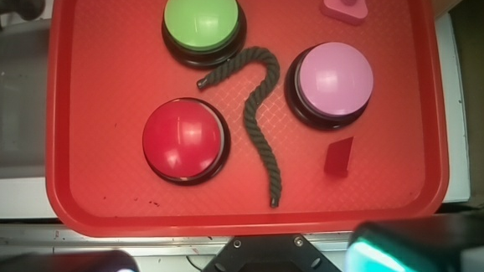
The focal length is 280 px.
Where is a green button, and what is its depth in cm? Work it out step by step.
Pixel: (200, 10)
Edge pixels: (164, 15), (237, 15)
Apparent size = 237 - 164 = 73 px
True size ≈ 6.9 cm
Depth = focal length × true size / apparent size = 280 × 6.9 / 73 = 26.5 cm
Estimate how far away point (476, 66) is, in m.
0.28
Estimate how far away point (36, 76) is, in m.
0.28
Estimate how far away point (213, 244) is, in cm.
28.1
